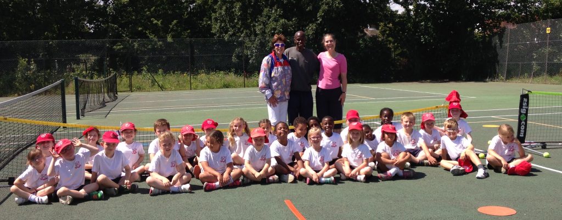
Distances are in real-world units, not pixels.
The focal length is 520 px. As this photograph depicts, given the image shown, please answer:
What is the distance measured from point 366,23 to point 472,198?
28.2 meters

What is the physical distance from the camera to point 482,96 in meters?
19.2

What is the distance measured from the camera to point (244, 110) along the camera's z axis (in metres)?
16.1

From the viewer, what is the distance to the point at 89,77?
2733cm

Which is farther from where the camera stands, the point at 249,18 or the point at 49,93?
the point at 249,18

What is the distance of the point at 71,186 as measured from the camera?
5.84 m

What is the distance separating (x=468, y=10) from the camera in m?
32.1

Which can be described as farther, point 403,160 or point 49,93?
point 49,93

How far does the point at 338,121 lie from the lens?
7688mm

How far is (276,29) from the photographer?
30.2 meters

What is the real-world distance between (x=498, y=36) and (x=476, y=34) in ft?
10.7

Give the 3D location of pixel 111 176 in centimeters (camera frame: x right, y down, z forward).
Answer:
(-200, 78, 615)

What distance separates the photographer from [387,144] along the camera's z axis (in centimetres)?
690

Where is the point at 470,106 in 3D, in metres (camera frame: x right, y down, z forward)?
(5.63, -0.09, 15.50)

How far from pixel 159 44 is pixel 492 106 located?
741 inches

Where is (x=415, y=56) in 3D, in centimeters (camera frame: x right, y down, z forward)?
(866, -346, 3369)

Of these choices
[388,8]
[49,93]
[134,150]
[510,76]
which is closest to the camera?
[134,150]

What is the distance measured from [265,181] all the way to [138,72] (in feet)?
76.4

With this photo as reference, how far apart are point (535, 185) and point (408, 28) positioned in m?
28.8

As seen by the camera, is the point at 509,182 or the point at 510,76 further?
the point at 510,76

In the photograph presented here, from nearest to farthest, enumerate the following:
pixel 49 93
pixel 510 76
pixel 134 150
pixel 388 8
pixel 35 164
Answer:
1. pixel 35 164
2. pixel 134 150
3. pixel 49 93
4. pixel 510 76
5. pixel 388 8

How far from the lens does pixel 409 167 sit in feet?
23.5

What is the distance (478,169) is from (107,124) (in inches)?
376
